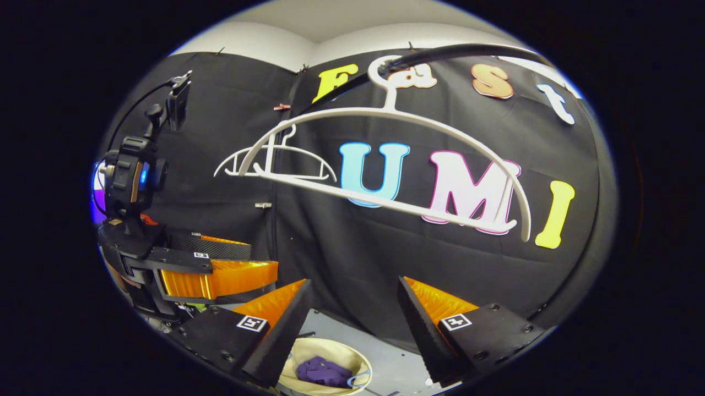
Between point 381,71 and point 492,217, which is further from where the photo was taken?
point 492,217

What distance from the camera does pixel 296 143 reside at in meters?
0.92

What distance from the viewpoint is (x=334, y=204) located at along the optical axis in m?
0.80

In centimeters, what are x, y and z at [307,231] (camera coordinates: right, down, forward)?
(-25.7, 18.3, 92.8)

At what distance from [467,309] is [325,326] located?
101.7 cm

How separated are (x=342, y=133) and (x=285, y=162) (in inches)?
15.40

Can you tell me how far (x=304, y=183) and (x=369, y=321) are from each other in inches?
35.95

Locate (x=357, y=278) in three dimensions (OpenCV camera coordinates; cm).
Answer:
(1.5, 39.9, 74.3)

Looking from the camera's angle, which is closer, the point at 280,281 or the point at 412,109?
the point at 412,109

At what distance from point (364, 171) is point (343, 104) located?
0.42 metres

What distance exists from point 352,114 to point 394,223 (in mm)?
551

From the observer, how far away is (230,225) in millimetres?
881

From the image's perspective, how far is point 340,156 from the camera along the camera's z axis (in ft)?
2.57

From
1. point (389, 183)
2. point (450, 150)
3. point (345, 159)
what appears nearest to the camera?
point (450, 150)

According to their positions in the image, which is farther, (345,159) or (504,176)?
(345,159)

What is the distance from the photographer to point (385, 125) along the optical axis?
663 millimetres

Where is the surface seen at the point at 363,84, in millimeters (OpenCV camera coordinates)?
(12, -176, 182)

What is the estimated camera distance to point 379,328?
68.9cm

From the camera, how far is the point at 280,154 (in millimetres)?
933

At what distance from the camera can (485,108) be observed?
0.44 m

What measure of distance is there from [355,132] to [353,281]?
2.569ft

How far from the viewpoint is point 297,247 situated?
0.95m

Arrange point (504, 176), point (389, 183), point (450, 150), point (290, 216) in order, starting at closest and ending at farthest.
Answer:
point (504, 176), point (450, 150), point (389, 183), point (290, 216)
